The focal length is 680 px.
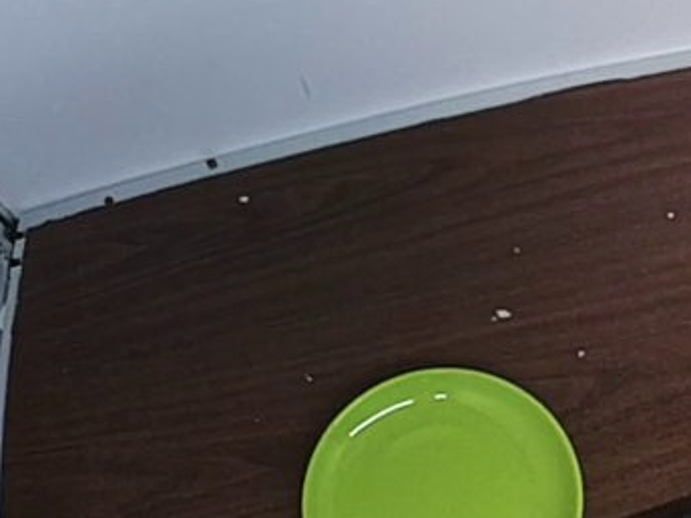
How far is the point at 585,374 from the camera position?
38.1 centimetres

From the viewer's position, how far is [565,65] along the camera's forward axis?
0.517 meters

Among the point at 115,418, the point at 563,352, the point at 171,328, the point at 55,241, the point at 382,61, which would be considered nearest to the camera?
the point at 563,352

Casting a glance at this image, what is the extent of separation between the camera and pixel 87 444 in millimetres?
428

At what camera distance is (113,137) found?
530mm

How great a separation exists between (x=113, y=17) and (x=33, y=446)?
0.307 metres

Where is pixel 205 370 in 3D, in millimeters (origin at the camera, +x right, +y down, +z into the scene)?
(-93, 74, 440)

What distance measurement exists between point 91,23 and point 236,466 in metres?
0.318

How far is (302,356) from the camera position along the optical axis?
1.411ft

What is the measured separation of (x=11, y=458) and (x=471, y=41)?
0.461 m

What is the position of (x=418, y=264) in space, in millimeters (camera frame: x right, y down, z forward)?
(49, 3, 449)

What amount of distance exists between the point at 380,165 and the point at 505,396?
21.0cm

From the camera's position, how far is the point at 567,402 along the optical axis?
37.5cm

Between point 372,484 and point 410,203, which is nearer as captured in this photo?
point 372,484

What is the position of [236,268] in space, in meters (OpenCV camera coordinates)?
(-0.078, 0.007, 0.480)

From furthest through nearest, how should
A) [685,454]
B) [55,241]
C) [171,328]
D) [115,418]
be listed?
[55,241], [171,328], [115,418], [685,454]

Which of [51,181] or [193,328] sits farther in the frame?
[51,181]

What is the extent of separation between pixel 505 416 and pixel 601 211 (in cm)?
16.5

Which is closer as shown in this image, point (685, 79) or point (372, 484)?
point (372, 484)

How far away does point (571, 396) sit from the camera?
1.233 ft

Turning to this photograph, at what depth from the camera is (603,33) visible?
492 millimetres

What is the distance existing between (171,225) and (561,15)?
343 mm

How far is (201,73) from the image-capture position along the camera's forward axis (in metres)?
0.489
